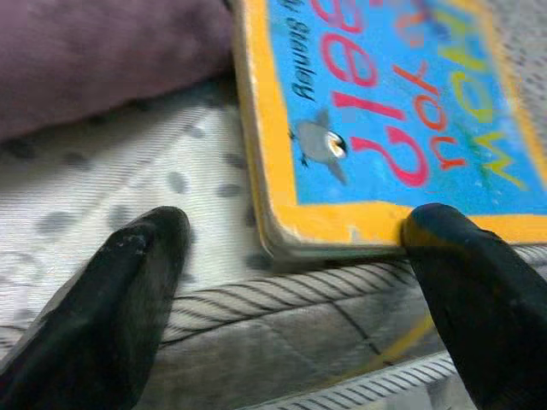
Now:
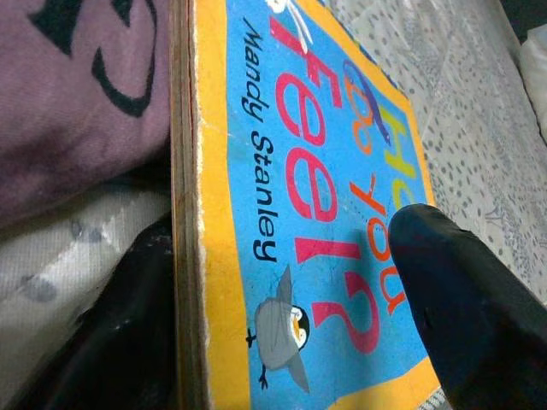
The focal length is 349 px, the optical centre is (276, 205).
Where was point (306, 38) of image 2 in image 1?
out of view
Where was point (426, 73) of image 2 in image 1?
out of view
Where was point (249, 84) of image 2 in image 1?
out of view
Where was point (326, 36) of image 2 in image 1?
out of view
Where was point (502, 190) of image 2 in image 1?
out of view
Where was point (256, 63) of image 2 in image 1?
out of view
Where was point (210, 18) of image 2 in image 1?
out of view
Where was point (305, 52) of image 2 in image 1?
out of view
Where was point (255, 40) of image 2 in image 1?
out of view
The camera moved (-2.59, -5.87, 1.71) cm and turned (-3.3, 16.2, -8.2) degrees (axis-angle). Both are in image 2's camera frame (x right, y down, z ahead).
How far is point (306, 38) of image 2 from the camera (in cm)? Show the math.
In image 1: out of view, so can't triangulate
Depth ≈ 13.1 cm
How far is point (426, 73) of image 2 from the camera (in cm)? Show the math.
In image 1: out of view, so can't triangulate
Depth ≈ 27.1 cm
